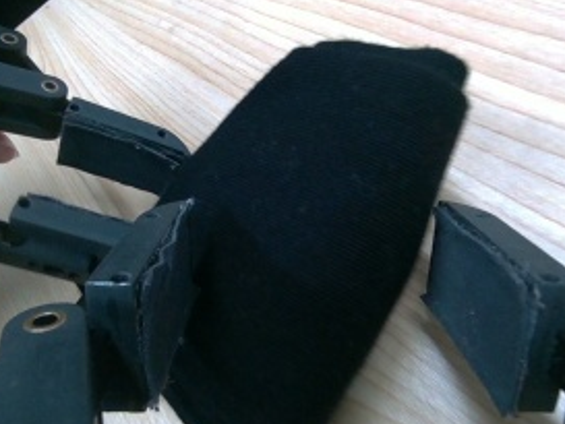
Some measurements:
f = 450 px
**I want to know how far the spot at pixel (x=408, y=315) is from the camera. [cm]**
11.9 cm

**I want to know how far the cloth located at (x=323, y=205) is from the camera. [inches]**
3.9 in

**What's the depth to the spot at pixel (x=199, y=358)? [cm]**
9.6 cm

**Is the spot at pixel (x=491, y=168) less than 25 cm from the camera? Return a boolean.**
true

